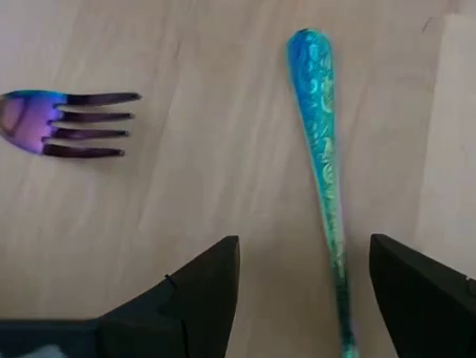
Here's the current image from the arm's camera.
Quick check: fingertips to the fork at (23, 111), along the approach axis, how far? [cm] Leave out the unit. 3.1
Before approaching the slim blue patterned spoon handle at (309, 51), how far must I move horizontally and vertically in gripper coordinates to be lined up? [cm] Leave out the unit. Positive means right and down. [0.3, -6.0]
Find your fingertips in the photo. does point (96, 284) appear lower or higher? Lower
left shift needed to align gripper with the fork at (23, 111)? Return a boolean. True
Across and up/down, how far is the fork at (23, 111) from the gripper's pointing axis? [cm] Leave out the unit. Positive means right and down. [-10.2, -3.9]
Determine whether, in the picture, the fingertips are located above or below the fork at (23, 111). Below
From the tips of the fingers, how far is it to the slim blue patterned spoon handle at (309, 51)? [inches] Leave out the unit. 2.7
